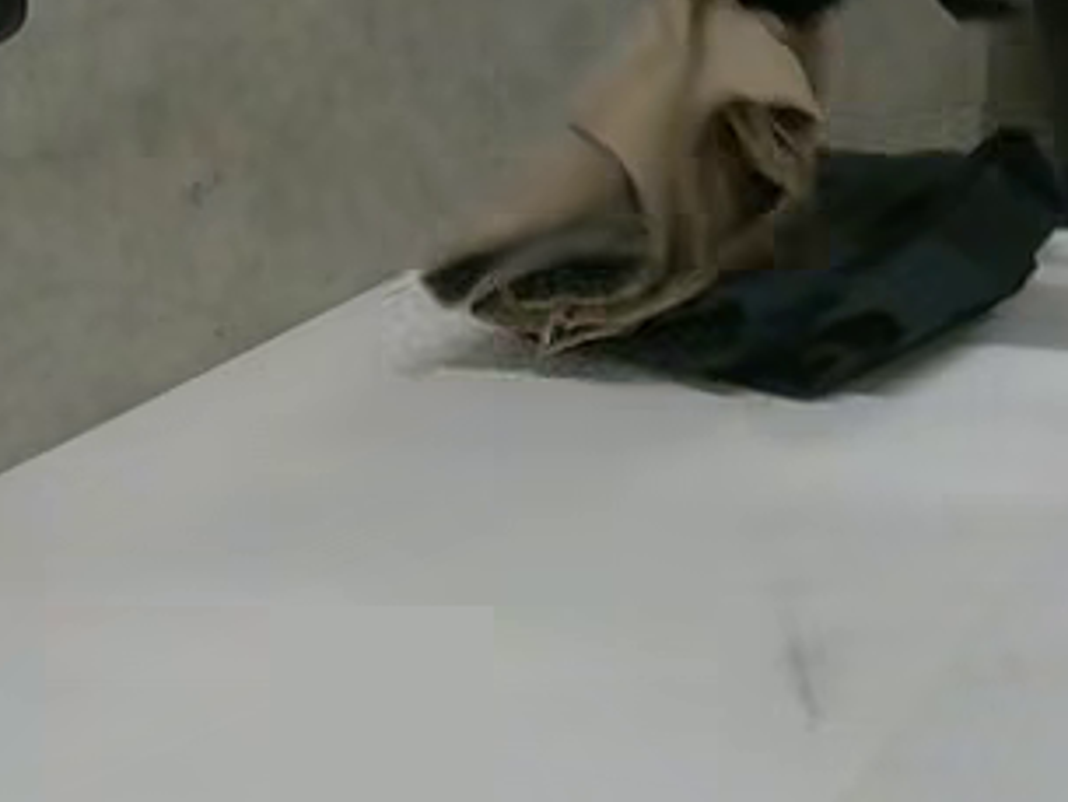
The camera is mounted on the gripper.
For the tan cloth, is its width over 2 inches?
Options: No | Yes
Yes
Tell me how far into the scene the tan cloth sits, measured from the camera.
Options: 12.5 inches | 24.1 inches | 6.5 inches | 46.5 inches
24.1 inches
